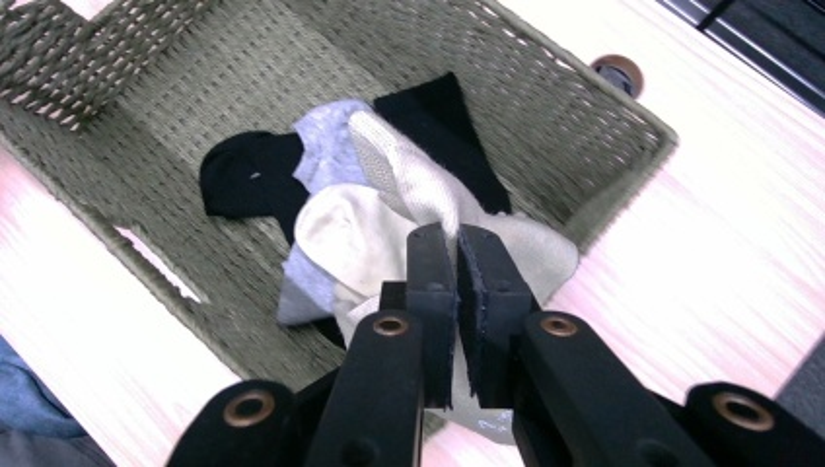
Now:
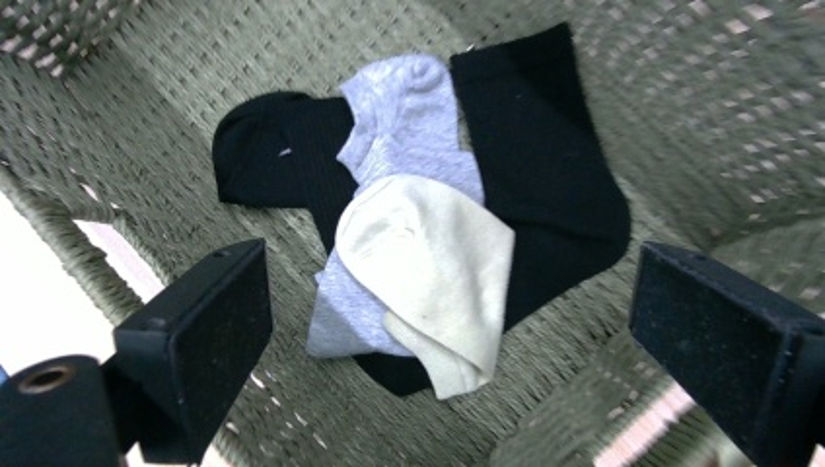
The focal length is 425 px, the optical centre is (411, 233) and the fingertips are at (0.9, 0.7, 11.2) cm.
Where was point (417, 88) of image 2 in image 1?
[349, 123]
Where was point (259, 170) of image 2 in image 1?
[236, 189]
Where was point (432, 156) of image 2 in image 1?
[363, 170]
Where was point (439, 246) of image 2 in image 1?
[368, 230]
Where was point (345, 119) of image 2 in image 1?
[298, 148]
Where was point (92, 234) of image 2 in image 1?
[122, 231]
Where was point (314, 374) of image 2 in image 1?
[285, 341]
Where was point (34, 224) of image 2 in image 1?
[86, 223]
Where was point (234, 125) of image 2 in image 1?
[215, 158]
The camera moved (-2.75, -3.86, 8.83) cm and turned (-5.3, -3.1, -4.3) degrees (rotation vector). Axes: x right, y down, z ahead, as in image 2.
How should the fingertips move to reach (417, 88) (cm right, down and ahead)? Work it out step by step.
In image 1: (349, 123)
Lens distortion: small
Without the rotation = (349, 123) rotated by (5.3, 3.1, 4.3) degrees = (381, 77)
Shift in x = 381 - 417 = -36 px
Pixels from centre = 381 - 411 = -30 px
Depth = (focal length * move right - pixels from centre * move ahead) / shift = (425 * (-2.75) - (-30) * 8.83) / (-36) = (-1168.75 - (-264.9)) / (-36) = -903.85 / (-36) = 25.1 cm
Right of the camera = (x - centre x) * depth / focal length = (417 - 411) * 25.1 / 425 = 0.4 cm
Down from the camera = (y - centre y) * depth / focal length = (88 - 233) * 25.1 / 425 = -8.6 cm
From the fingertips = (right, down, depth) - fingertips = (0.4, -8.6, 25.1) - (0.9, 0.7, 11.2) = (-0.5, -9.3, 13.9) cm
Between the fingers? no
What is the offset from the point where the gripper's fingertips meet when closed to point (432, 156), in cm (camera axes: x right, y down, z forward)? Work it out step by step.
In image 1: (363, 170)
Lens distortion: small
Without the rotation = (363, 170) rotated by (5.3, 3.1, 4.3) degrees = (392, 127)
Shift in x = 392 - 432 = -40 px
Pixels from centre = 392 - 411 = -19 px
Depth = (focal length * move right - pixels from centre * move ahead) / shift = (425 * (-2.75) - (-19) * 8.83) / (-40) = (-1168.75 - (-167.77)) / (-40) = -1000.98 / (-40) = 25.0 cm
Right of the camera = (x - centre x) * depth / focal length = (432 - 411) * 25.0 / 425 = 1.2 cm
Down from the camera = (y - centre y) * depth / focal length = (156 - 233) * 25.0 / 425 = -4.5 cm
From the fingertips = (right, down, depth) - fingertips = (1.2, -4.5, 25.0) - (0.9, 0.7, 11.2) = (0.3, -5.2, 13.8) cm
Between the fingers? no
